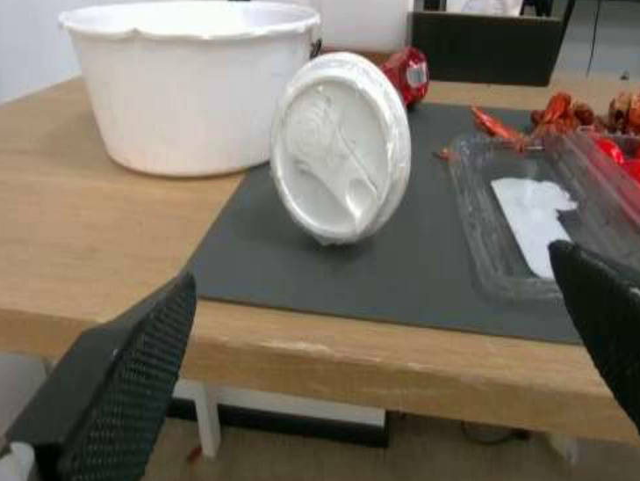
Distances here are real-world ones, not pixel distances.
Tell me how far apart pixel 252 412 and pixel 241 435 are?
50mm

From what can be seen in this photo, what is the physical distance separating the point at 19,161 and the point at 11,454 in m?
0.42

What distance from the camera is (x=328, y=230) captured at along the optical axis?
0.856 feet

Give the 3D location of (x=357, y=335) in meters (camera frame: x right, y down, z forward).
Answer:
(0.020, 0.037, 0.223)

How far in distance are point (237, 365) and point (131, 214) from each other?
6.09 inches

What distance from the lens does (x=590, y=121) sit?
432 millimetres

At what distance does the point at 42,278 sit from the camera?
0.27 metres

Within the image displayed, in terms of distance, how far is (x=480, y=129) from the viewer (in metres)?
0.44

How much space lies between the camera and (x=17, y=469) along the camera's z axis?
0.214 feet

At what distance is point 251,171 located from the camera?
381 mm

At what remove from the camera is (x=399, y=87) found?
1.597ft

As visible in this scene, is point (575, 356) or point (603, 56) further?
point (603, 56)

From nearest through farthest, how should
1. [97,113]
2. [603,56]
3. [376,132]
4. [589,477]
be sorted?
1. [376,132]
2. [97,113]
3. [589,477]
4. [603,56]

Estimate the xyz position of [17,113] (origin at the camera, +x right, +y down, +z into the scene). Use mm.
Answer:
(-355, -112, 506)

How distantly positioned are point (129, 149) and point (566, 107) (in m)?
0.42

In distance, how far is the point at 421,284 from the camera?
0.25 m

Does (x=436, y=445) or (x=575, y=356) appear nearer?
(x=575, y=356)

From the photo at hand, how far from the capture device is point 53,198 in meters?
0.35

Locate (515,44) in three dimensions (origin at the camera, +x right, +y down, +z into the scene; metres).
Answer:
(0.302, -0.227, 0.642)

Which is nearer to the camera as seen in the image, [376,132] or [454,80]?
[376,132]

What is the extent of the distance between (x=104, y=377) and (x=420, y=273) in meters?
0.21

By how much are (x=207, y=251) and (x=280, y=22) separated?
260mm

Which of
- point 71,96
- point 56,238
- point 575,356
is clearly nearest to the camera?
point 575,356
